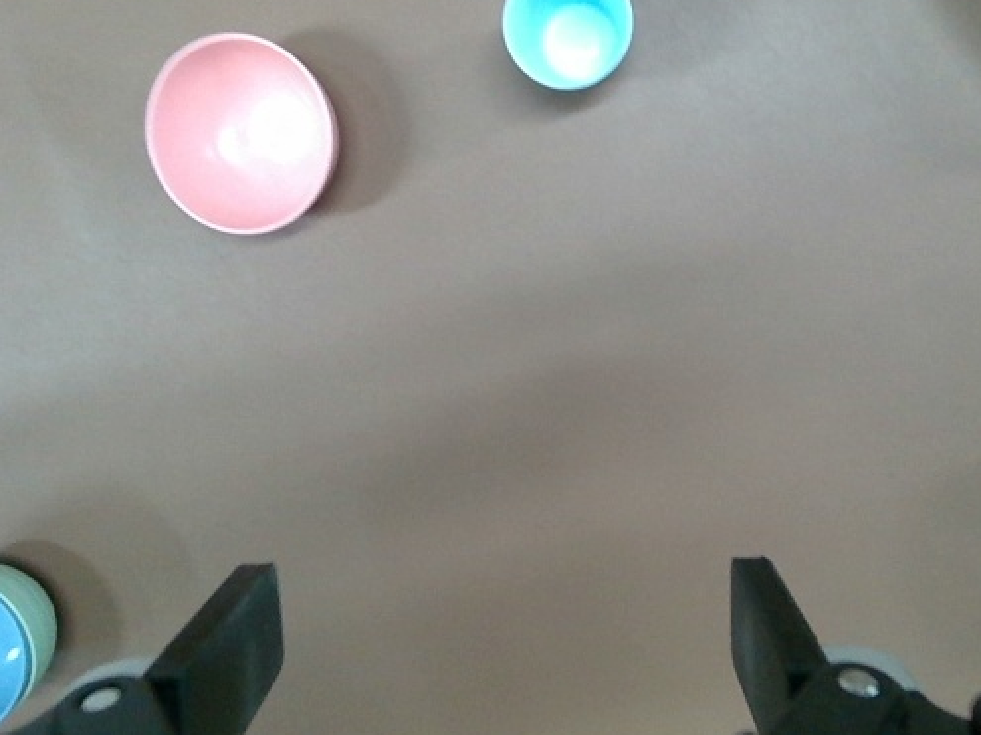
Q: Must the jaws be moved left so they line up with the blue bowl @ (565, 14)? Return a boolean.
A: false
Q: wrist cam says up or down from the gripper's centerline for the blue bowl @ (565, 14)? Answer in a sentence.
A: Go up to aim at the blue bowl @ (565, 14).
